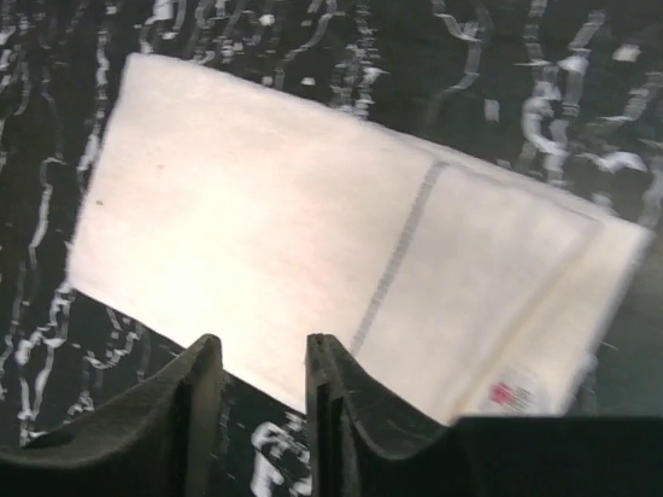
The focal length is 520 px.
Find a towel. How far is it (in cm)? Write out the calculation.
Position in the image: (281, 223)
Opposite edges: (90, 182), (592, 354)
Span in the image = √((592 - 90)² + (354 - 182)²) = 531 px
Physical span ≈ 32.1 cm
Distance from the camera = focal length × physical span / span in the image = 520 × 32.1 / 531 = 31.4 cm
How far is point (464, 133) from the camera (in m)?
0.26
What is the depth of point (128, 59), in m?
0.35
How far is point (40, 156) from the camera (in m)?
0.39
